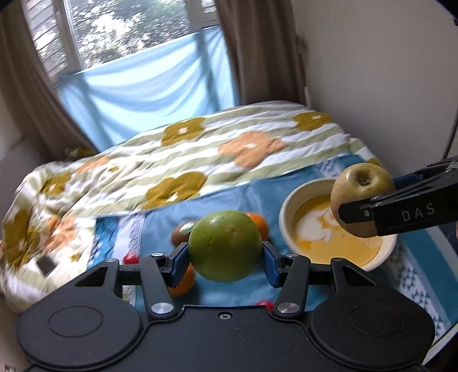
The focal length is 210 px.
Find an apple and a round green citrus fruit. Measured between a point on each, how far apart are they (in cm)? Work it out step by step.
Apple: at (363, 180), depth ≈ 16.1 cm
Round green citrus fruit: at (225, 243), depth ≈ 11.9 cm
Offset in the image plane ≈ 12.9 cm
Depth offset = 16.1 - 11.9 = 4.2 cm
Distance = √(offset in the image plane² + depth offset²) = √(12.9² + 4.2²) = 13.6 cm
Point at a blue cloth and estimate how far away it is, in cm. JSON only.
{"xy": [179, 79], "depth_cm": 139.5}
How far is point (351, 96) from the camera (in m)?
0.933
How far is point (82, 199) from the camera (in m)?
0.937
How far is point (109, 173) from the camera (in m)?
1.018
